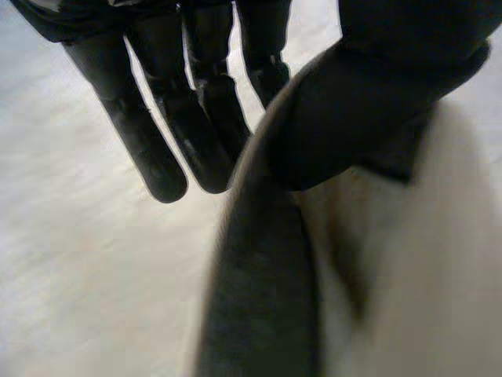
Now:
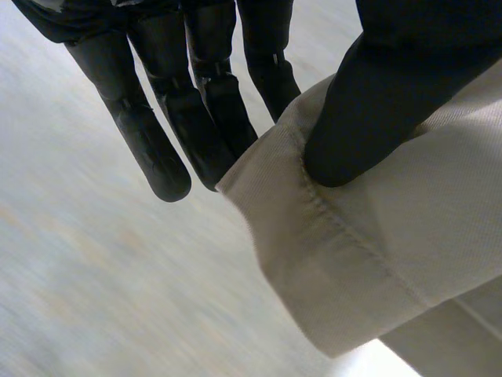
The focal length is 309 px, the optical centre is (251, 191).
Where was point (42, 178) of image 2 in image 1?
[166, 297]
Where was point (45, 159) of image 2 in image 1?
[169, 279]
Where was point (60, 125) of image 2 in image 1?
[183, 247]
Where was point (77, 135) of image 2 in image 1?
[197, 258]
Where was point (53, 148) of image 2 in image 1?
[177, 268]
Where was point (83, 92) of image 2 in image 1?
[205, 218]
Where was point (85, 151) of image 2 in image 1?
[203, 273]
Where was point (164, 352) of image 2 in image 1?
out of view
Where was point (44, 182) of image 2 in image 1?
[167, 300]
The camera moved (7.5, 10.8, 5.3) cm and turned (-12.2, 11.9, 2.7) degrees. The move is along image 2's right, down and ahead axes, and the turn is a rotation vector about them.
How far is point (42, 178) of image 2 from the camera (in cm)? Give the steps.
In image 1: (166, 297)
Lens distortion: small
With the camera's turn undone = (166, 297) rotated by (12.2, -11.9, -2.7) degrees = (102, 238)
Disparity in x = 102 − 42 = 60 px
Pixels from centre = 102 − 251 = -149 px
Depth = (focal length × move right − pixels from centre × move ahead) / disparity = (309 × 7.5 − (-149) × 5.3) / 60 = (2317.5 − (-789.7)) / 60 = 3107.2 / 60 = 51.8 cm
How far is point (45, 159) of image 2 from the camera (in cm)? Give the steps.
In image 1: (169, 279)
Lens distortion: small
With the camera's turn undone = (169, 279) rotated by (12.2, -11.9, -2.7) degrees = (103, 220)
Disparity in y = 220 − 159 = 61 px
Pixels from centre = 220 − 191 = 29 px
Depth = (focal length × move down − pixels from centre × move ahead) / disparity = (309 × 10.8 − 29 × 5.3) / 61 = (3337.2 − 153.7) / 61 = 3183.5 / 61 = 52.2 cm
